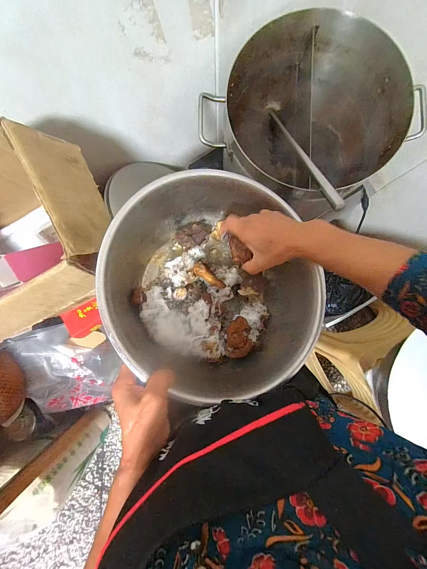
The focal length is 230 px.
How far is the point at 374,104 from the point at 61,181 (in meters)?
0.597

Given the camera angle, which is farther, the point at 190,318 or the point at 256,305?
the point at 256,305

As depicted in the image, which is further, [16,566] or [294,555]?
[16,566]

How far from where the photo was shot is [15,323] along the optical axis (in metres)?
0.346

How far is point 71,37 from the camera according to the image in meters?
0.309

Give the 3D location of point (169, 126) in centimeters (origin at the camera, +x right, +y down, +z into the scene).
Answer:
(-10.5, -37.7, 55.8)

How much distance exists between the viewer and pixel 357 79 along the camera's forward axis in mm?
473

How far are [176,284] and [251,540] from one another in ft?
1.130

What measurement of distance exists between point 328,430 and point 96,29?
0.541 meters

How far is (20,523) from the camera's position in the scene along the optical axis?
25.45 inches

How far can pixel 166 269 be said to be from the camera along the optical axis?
1.409 feet

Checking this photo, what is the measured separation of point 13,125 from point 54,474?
3.211ft

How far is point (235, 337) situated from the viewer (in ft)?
1.379

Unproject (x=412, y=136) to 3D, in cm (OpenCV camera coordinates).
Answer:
(38.6, -28.6, 45.2)

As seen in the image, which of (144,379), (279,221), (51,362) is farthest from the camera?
(51,362)

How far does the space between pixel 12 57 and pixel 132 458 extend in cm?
49.8

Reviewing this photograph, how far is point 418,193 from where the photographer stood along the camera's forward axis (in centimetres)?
57.8

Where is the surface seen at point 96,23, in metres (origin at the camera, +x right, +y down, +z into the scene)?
(-0.157, -0.350, 0.313)

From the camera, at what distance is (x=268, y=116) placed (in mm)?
521

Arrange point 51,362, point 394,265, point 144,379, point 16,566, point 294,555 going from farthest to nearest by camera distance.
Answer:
point 16,566
point 51,362
point 144,379
point 394,265
point 294,555

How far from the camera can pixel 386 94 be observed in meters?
0.454

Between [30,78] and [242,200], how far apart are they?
34.4 centimetres

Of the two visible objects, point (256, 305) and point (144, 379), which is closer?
point (144, 379)
